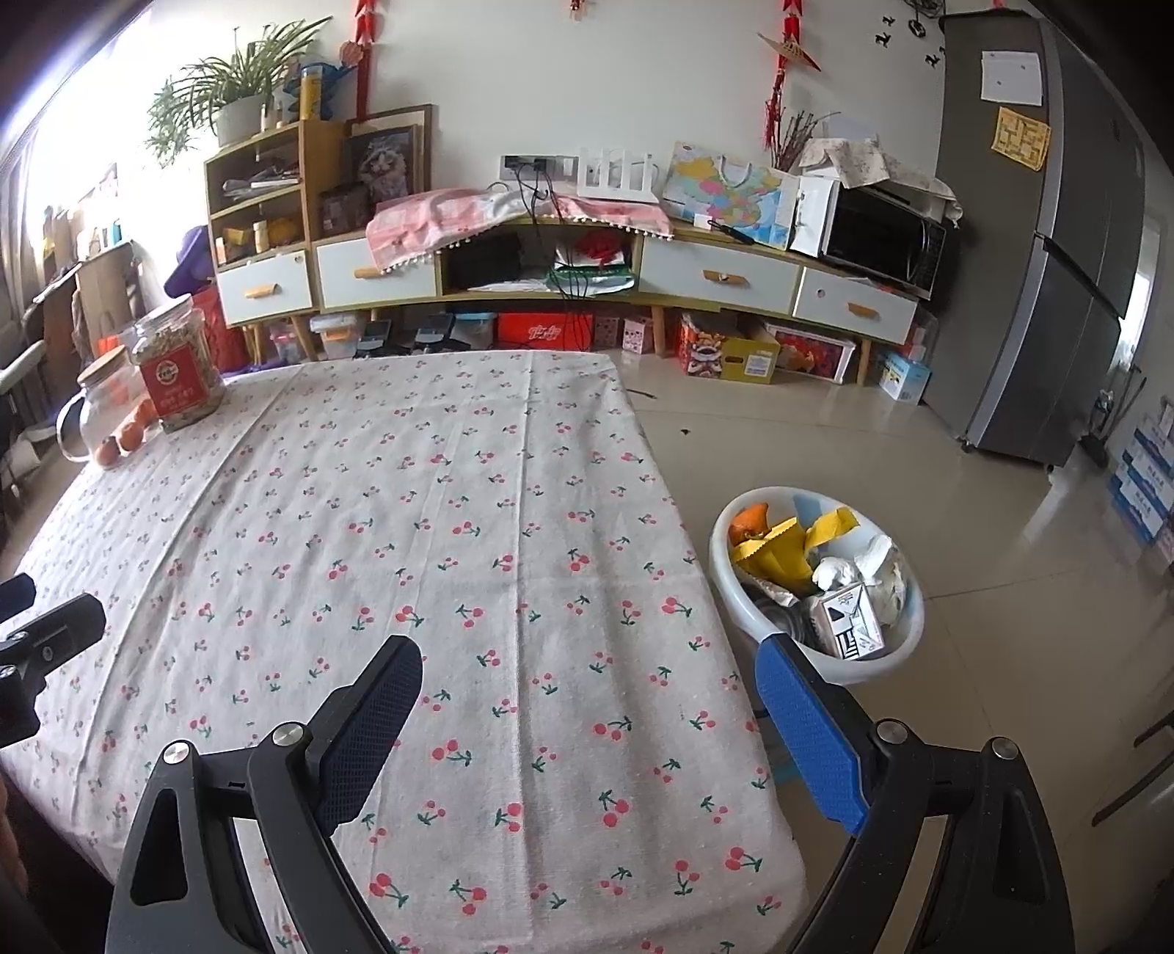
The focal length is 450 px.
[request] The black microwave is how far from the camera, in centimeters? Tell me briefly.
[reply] Roughly 93.7 cm.
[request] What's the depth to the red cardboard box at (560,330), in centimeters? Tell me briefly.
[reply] Depth: 125.1 cm.
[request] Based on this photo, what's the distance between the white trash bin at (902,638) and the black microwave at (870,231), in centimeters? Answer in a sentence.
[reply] It comes to 128.0 cm.
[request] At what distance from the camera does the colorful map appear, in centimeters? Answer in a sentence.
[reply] The camera is 108.9 cm from the colorful map.
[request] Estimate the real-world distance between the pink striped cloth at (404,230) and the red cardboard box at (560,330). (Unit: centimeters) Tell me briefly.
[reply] Roughly 54.4 cm.
